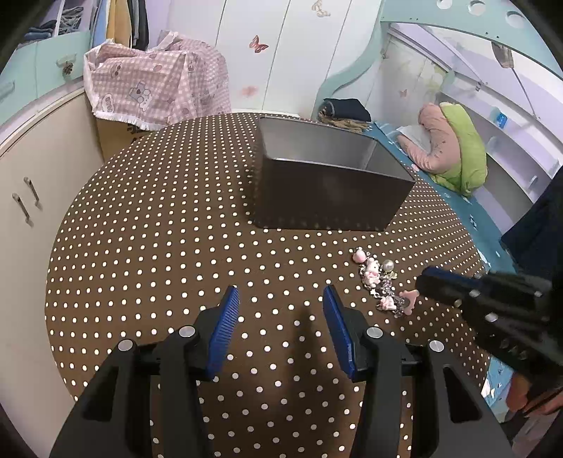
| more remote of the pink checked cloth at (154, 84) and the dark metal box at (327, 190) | The pink checked cloth |
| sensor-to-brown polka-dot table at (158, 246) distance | 6.2 inches |
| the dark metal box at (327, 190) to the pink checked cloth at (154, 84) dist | 31.1 inches |
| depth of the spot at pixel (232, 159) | 10.2 inches |
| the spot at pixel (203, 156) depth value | 10.0 inches |
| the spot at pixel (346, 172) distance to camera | 6.1 inches |
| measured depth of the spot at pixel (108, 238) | 5.8 inches |
